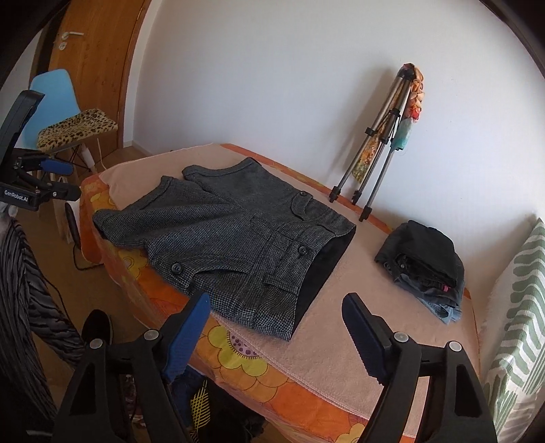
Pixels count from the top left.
In this photo, of the spot at pixel column 373, row 292 and the spot at pixel column 437, row 237, the more distant one is the spot at pixel column 437, row 237.
The distance between the lens and the spot at pixel column 410, row 187 is 56.3 cm.
The range from the camera to the spot at pixel column 381, row 275 is 42.2 cm.
